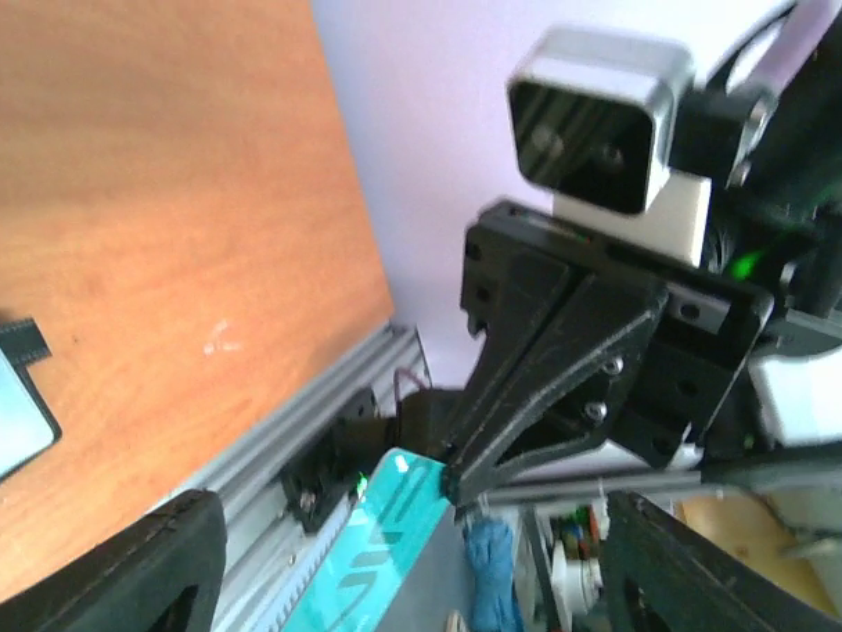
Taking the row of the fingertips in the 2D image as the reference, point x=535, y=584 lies below it.
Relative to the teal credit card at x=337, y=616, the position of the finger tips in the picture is higher.
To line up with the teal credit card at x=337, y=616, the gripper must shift left.
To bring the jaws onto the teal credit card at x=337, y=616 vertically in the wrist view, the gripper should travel 0.05 metres down.
